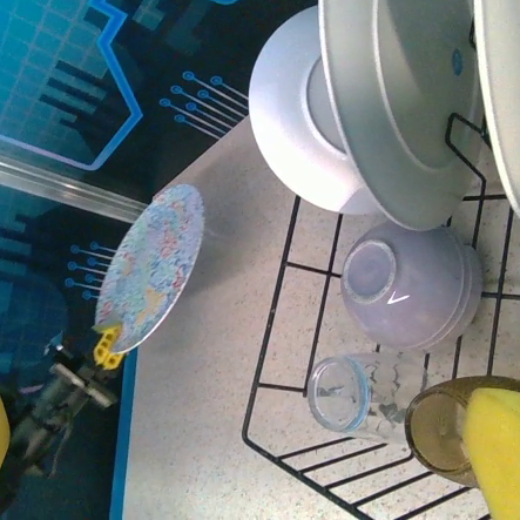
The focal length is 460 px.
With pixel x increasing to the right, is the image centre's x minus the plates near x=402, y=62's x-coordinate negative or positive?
negative
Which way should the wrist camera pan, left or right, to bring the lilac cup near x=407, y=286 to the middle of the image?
right
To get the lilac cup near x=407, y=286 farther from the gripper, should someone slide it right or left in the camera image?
right
